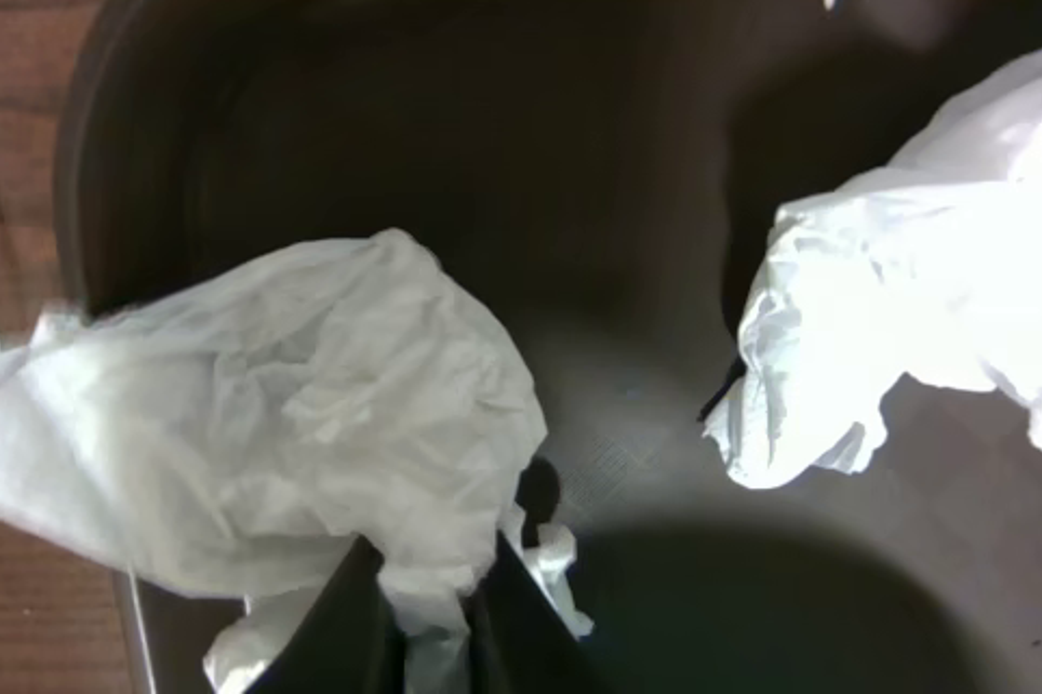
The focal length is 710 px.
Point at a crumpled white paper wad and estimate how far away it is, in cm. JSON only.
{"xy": [269, 414], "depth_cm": 9.3}
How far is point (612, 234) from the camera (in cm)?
10.3
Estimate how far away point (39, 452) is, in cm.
9.4
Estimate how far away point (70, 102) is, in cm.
10.5
